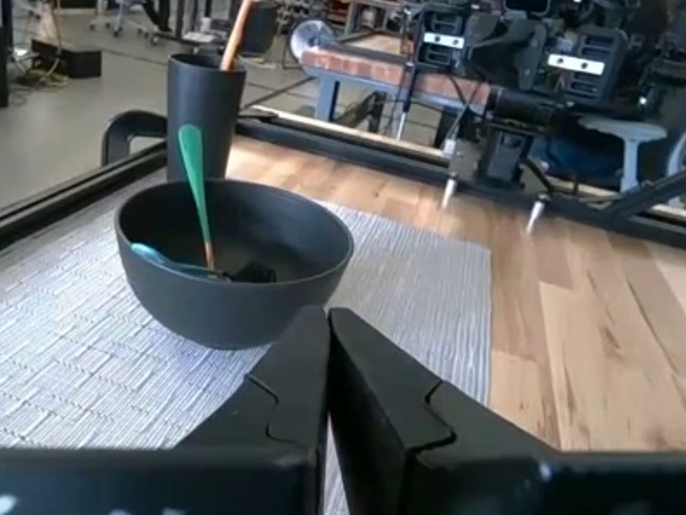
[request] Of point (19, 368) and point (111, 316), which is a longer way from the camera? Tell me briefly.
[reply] Point (111, 316), I'd say.
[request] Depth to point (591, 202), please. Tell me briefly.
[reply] I'd estimate 29.8 in.
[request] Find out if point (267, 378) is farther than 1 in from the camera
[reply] yes
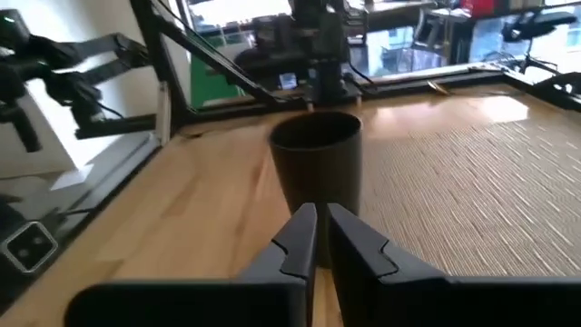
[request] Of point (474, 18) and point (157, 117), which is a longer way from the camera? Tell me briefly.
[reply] Point (474, 18), I'd say.
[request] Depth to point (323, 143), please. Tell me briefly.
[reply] I'd estimate 10.4 in.
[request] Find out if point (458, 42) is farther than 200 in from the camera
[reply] no
